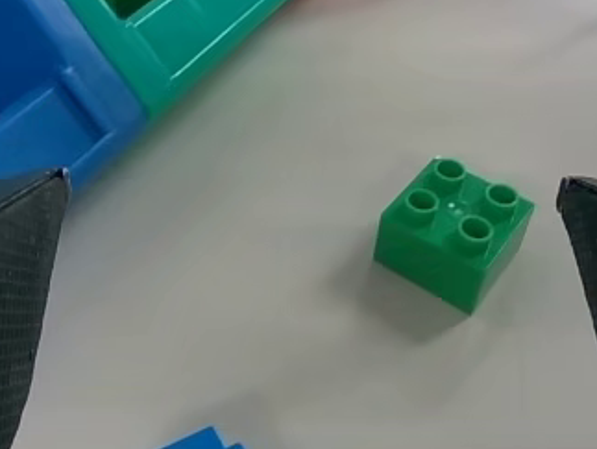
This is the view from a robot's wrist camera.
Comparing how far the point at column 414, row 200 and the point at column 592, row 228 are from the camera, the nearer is the point at column 592, row 228.
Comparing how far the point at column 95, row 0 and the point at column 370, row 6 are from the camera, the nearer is the point at column 95, row 0.
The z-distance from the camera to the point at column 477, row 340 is 203 mm.
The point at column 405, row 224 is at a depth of 205 mm.
